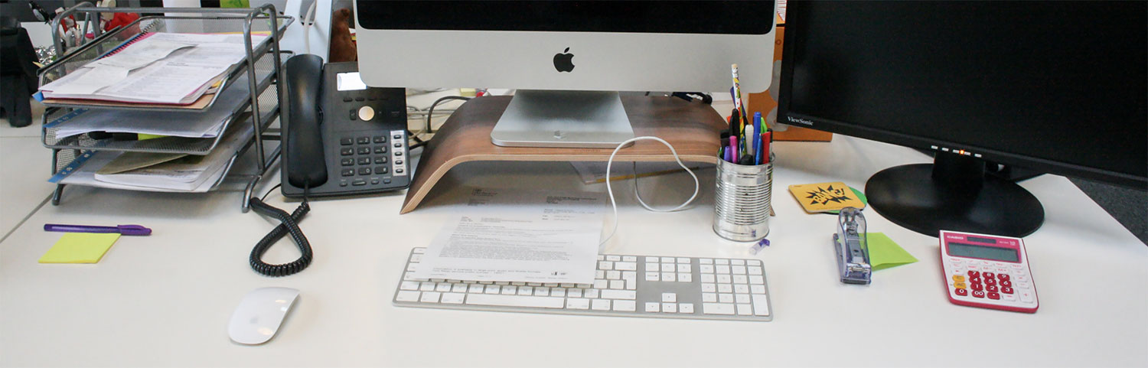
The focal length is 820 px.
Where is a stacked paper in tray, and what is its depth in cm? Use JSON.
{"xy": [155, 70], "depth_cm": 110.7}
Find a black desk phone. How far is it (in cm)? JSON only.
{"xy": [341, 132], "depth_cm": 113.8}
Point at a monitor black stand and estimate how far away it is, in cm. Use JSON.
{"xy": [954, 198], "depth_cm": 109.6}
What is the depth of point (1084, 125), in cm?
93.9
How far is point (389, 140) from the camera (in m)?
1.149
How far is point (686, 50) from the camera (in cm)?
105.6
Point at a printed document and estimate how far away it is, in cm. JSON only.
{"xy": [518, 237], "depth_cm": 100.2}
